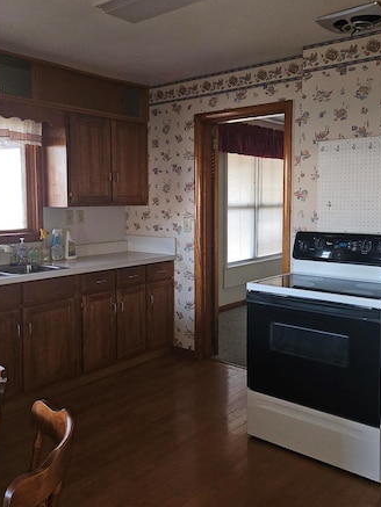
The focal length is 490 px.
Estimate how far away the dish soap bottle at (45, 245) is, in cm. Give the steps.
Edges: (43, 228), (46, 262)
True size ≈ 26.9 cm
Size in the image = √((46 - 43)² + (262 - 228)²) = 34 px
Depth = focal length × true size / size in the image = 490 × 26.9 / 34 = 387.7 cm
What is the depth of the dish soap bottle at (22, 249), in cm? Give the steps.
Edges: (21, 236), (22, 264)
True size ≈ 21.3 cm
Size in the image = √((22 - 21)² + (264 - 236)²) = 28 px
Depth = focal length × true size / size in the image = 490 × 21.3 / 28 = 372.8 cm
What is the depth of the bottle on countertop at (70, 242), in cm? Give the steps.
Edges: (68, 229), (70, 259)
True size ≈ 24.3 cm
Size in the image = √((70 - 68)² + (259 - 229)²) = 30 px
Depth = focal length × true size / size in the image = 490 × 24.3 / 30 = 396.9 cm
